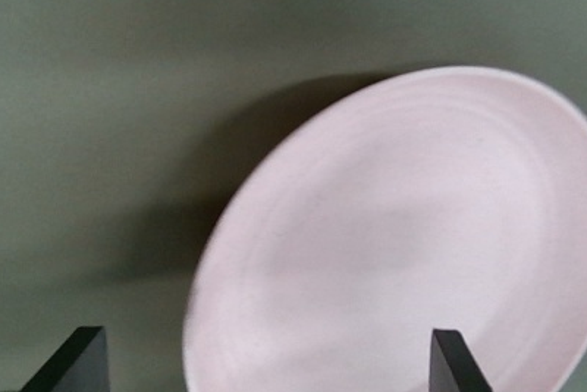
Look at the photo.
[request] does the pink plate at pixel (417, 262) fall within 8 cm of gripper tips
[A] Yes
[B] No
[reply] [B]
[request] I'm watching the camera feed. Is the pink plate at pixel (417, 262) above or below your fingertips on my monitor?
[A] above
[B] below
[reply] [A]
